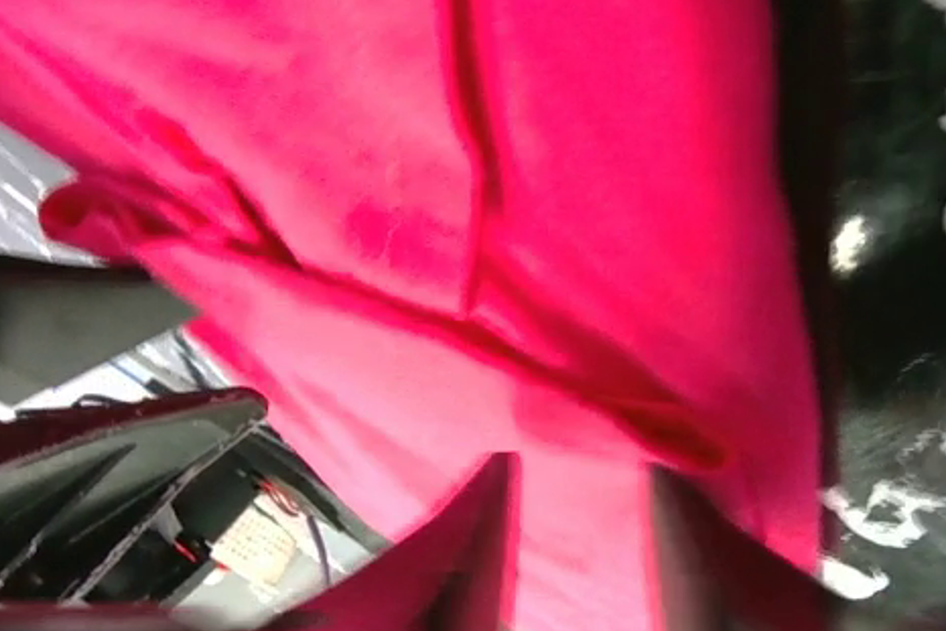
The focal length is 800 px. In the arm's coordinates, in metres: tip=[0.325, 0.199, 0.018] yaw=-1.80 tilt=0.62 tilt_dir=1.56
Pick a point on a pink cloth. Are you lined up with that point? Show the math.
Pink cloth: pixel (433, 124)
Where the gripper would land if it went straight down: (589, 451)
Error right in the image: about -0.027 m
Error up in the image: about 0.063 m
Image right, in the arm's axes = (cos(yaw), sin(yaw)) = (cos(-1.80), sin(-1.80)) = (-0.227, -0.974)
Image up, in the arm's axes = (-sin(yaw), cos(yaw)) = (0.974, -0.227)
Move = error right * image right + error up * image up = -0.027 * (-0.227, -0.974) + 0.063 * (0.974, -0.227) = (0.067, 0.012) m
Goal = tip + move = (0.325, 0.199) + (0.067, 0.012) = (0.392, 0.211) m
Length of the move = sqrt(0.067^2 + 0.012^2) = 0.068 m
Lined up (within 0.02 m)? 0.068 >= 0.02, so no
